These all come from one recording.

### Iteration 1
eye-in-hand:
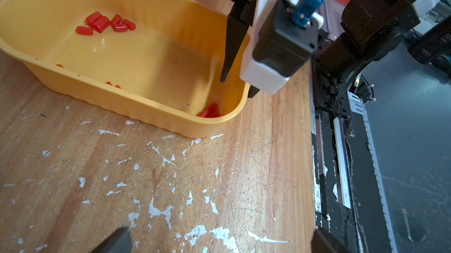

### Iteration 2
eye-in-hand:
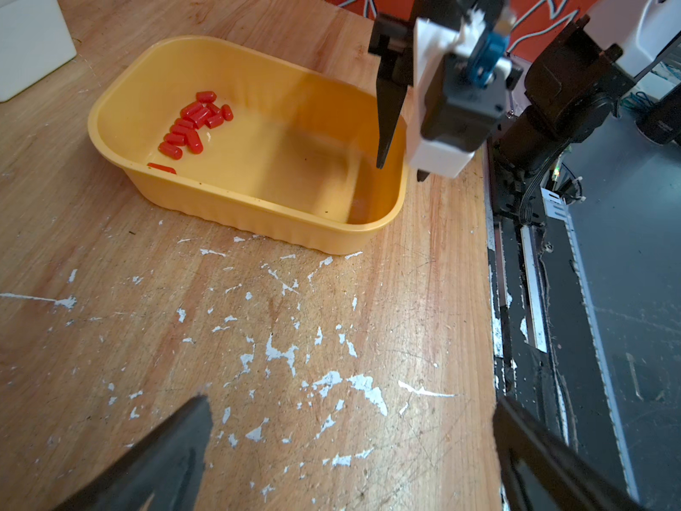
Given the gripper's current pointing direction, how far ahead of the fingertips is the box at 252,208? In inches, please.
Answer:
5.7
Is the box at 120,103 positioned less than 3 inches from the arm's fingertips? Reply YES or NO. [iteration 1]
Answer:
NO.
